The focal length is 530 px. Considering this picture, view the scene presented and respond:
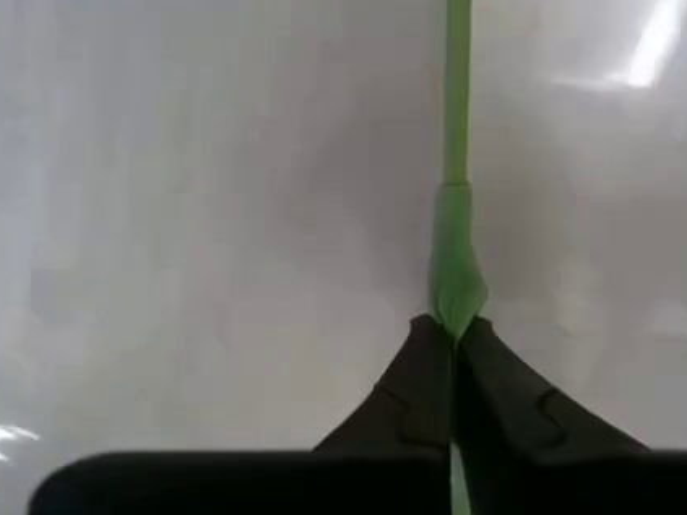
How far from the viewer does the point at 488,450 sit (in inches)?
2.81

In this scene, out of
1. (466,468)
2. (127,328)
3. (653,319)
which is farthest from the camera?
(127,328)

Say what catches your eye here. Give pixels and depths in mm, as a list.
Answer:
- green stem [455,236]: 112 mm

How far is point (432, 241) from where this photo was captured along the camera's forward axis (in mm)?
112

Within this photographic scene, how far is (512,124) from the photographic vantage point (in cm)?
9.9

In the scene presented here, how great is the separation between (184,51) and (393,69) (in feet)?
0.13

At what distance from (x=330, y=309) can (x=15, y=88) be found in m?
0.08

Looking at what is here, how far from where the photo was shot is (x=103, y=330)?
13.0 centimetres

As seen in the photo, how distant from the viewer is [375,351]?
0.393 ft

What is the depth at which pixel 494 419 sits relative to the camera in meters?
0.07

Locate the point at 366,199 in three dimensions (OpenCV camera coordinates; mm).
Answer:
(5, -12, 108)

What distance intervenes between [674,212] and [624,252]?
0.041ft

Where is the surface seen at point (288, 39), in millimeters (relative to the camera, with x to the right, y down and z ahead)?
(-10, -41, 101)

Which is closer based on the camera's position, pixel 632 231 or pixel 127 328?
pixel 632 231

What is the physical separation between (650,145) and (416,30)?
5.0 cm

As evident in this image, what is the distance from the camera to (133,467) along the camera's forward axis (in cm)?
3.6

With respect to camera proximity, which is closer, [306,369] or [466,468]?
[466,468]

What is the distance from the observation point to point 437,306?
0.385 feet
